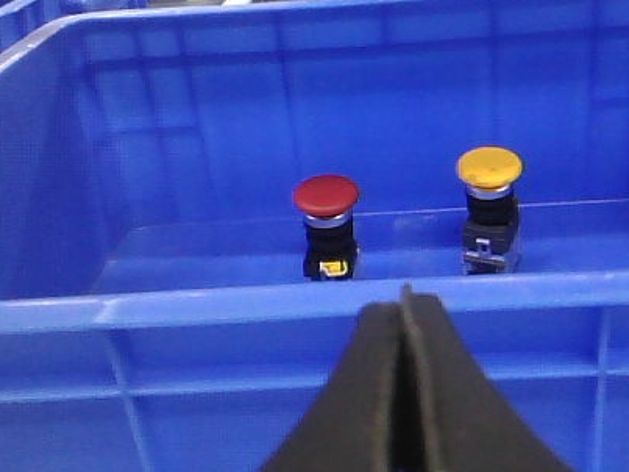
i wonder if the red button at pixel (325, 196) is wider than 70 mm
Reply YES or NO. NO
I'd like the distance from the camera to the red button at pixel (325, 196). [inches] 17.1 in
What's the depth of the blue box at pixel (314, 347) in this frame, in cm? 21.4 cm
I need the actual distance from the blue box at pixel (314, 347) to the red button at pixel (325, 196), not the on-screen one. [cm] 22.3 cm
